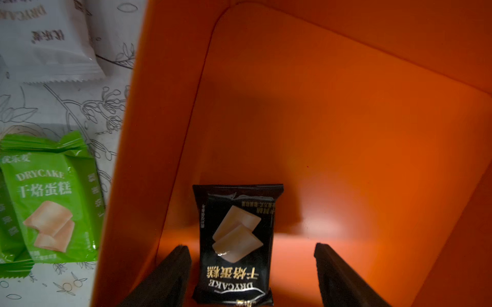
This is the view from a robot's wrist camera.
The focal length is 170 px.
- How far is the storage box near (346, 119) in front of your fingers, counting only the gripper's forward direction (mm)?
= 40
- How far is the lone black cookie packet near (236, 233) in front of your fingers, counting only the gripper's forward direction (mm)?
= 7
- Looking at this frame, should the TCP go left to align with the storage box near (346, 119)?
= No
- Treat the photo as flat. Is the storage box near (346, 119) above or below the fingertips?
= Above
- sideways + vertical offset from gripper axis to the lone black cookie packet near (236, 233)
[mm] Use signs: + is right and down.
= -7, -5
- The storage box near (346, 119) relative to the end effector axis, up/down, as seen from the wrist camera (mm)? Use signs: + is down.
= -58
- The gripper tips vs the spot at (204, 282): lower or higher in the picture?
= Higher
